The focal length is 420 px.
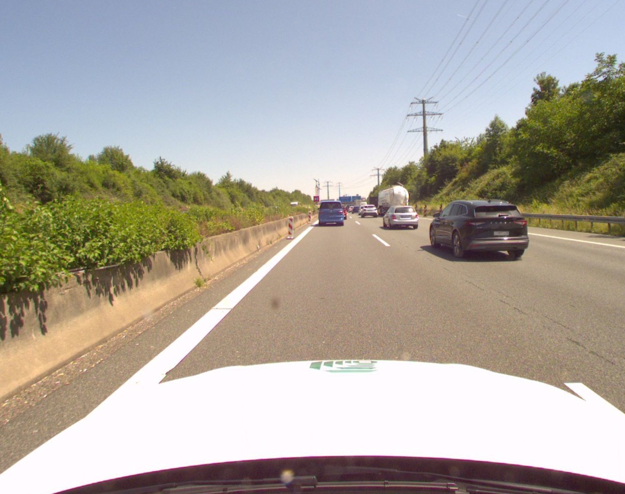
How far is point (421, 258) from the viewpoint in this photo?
1135 cm

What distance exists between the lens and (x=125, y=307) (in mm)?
5651

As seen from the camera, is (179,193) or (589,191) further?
(179,193)

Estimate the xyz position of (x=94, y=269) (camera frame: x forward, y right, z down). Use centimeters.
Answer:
(506, -251, 24)

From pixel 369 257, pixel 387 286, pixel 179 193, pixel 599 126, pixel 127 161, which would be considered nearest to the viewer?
pixel 387 286

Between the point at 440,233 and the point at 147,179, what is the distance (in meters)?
59.2

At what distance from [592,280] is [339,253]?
7.12 metres

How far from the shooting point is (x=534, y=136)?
113ft

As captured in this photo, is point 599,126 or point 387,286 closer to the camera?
point 387,286

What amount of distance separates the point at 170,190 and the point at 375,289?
6731 cm

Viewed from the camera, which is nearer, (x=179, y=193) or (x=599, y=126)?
(x=599, y=126)

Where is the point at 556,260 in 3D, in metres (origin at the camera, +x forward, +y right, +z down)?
(10.26, 6.16, 0.33)

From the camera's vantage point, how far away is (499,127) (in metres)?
55.0

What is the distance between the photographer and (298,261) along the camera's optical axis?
38.0ft

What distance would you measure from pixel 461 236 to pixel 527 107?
2977 cm

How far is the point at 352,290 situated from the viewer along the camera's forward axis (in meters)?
7.43

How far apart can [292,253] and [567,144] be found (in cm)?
3037

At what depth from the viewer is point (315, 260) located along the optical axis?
11.5 m

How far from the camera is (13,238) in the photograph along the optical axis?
4199mm

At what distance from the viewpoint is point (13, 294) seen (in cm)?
390

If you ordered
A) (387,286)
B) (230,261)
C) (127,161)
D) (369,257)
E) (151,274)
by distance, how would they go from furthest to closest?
(127,161) → (369,257) → (230,261) → (387,286) → (151,274)

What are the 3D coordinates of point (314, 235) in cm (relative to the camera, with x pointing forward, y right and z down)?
(2127, 13, -61)

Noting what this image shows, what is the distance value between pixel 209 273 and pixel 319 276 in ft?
7.55
